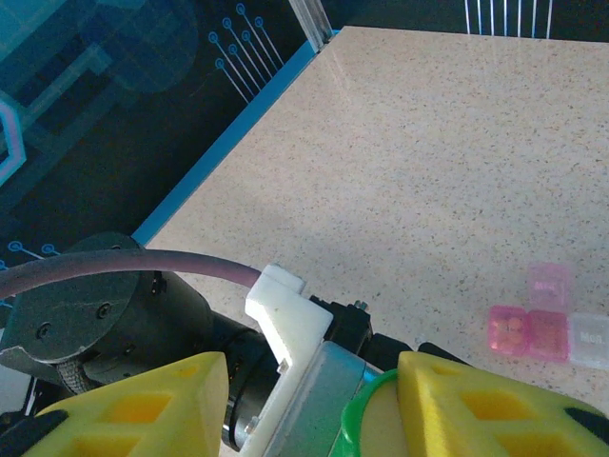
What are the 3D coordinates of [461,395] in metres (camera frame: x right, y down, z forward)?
(0.029, 0.030, 0.068)

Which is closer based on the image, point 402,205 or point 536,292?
point 536,292

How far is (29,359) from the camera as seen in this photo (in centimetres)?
14.1

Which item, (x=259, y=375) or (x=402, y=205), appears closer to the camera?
(x=259, y=375)

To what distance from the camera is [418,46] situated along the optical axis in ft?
1.936

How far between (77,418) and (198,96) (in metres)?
0.684

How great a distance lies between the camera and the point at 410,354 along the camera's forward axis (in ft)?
0.282

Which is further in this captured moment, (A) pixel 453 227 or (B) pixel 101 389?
(A) pixel 453 227

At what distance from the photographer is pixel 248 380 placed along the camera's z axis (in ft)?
0.583

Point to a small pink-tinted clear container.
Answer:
(538, 324)

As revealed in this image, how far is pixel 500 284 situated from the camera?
35.4cm

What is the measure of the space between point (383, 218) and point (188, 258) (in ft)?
1.152

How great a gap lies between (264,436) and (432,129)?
1.527ft

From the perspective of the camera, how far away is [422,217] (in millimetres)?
428

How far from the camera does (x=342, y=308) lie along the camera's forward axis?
12.5 cm

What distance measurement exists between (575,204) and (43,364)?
43.3 cm

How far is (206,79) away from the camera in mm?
664

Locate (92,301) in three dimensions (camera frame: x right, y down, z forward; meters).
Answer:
(-0.081, 0.026, 0.140)
